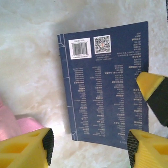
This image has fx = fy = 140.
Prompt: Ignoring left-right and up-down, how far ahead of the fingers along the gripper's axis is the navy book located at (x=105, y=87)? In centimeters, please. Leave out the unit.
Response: 11.9

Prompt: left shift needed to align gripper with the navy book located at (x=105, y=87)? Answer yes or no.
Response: No

